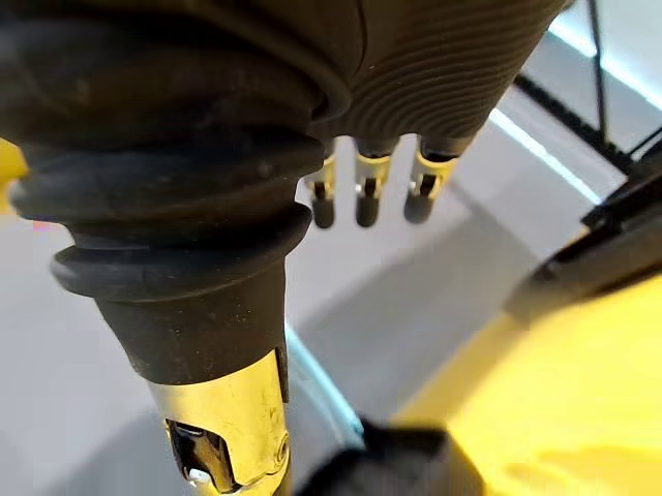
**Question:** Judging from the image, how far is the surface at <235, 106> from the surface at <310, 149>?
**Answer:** around 0.7 inches

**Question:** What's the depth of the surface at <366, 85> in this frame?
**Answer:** around 2.9 inches

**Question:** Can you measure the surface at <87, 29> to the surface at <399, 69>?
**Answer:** around 2.3 inches

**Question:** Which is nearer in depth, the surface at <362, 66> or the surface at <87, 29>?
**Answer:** the surface at <87, 29>

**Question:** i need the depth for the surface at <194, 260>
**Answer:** around 2.1 inches

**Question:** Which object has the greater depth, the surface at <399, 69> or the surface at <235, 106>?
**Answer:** the surface at <399, 69>

